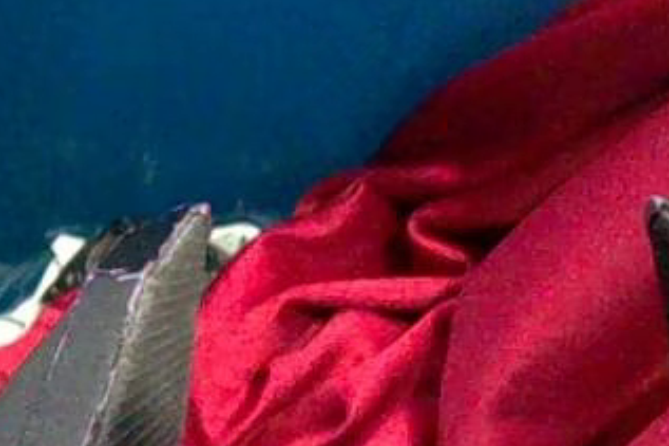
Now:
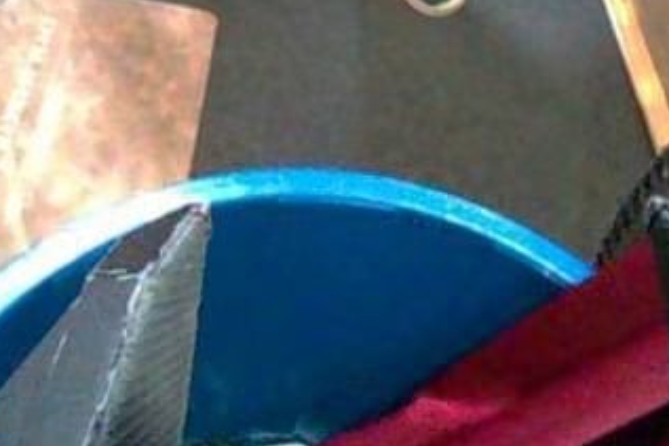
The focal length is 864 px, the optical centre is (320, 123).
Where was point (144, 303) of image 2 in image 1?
on the gripper
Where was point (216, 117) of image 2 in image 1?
out of view
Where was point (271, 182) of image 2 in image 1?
out of view
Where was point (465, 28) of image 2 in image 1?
out of view
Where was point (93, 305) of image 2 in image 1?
on the gripper
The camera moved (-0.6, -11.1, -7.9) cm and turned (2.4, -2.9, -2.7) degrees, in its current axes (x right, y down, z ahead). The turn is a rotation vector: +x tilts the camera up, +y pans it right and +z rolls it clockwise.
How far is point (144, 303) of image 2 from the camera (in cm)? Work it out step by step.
Same point in image 1: it moves with the camera, so can't triangulate
Estimated depth ≈ 8.7 cm
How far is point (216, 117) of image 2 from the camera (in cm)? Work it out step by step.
Same point in image 1: out of view, so can't triangulate
Estimated depth ≈ 98.8 cm
